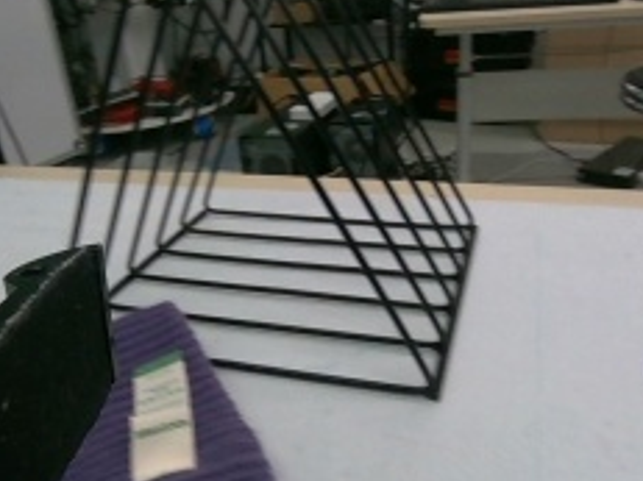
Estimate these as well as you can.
camera-to-spot at pixel (246, 229) distance: 0.405m.
depth reading for the white label at (157, 415): 0.202m.
the spot at pixel (254, 246) camera distance: 0.382m.
distance from camera to the spot at pixel (572, 401): 0.236m.
the spot at pixel (179, 387) / the white label at (157, 415) distance: 0.026m.
camera depth of the spot at pixel (610, 134): 2.434m.
farther from lens, the spot at pixel (179, 387) or the spot at pixel (6, 23): The spot at pixel (6, 23).
